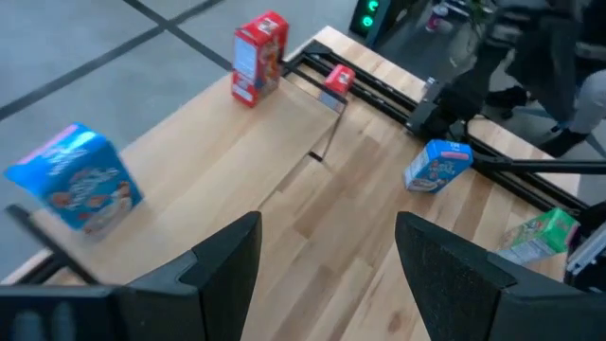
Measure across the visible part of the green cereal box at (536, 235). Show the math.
True size ~ 7.1 cm
Edge pixels: (529, 221), (547, 257)
Apparent size = sqrt((547 - 529)**2 + (257 - 221)**2) = 40 px
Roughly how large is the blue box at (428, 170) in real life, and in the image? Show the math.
True size ~ 13.8 cm
Edge pixels: (407, 188), (461, 144)
Apparent size = sqrt((461 - 407)**2 + (188 - 144)**2) = 70 px
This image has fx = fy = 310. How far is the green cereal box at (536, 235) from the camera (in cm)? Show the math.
Depth = focal length * true size / apparent size = 310 * 7.1 / 40 = 55.0 cm
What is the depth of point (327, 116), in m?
0.517
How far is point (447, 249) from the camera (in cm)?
7.4
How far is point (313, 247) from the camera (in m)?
0.550
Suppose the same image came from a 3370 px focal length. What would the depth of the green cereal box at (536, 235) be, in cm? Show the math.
Depth = focal length * true size / apparent size = 3370 * 7.1 / 40 = 598.2 cm
